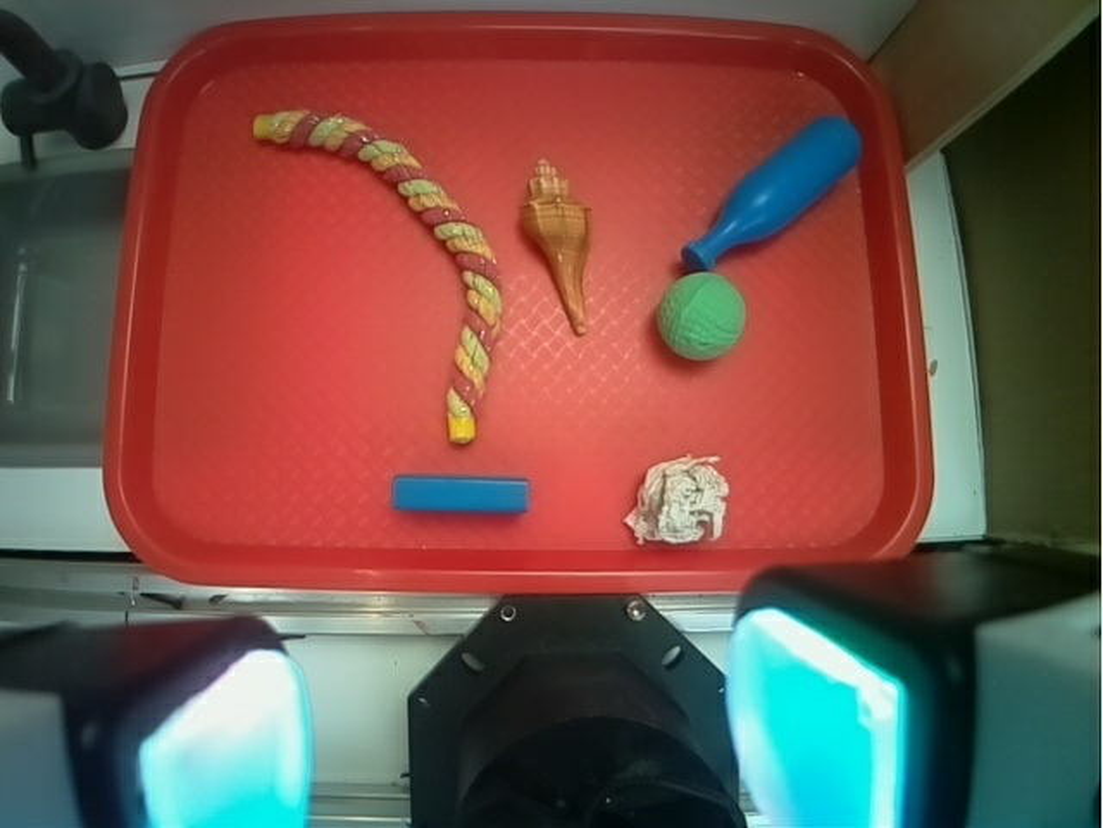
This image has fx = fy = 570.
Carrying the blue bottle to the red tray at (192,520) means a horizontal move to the left in the frame.
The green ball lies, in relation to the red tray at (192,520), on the right side of it in the image.
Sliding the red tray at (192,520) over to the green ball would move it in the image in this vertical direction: up.
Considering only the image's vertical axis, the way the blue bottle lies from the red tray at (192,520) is up.
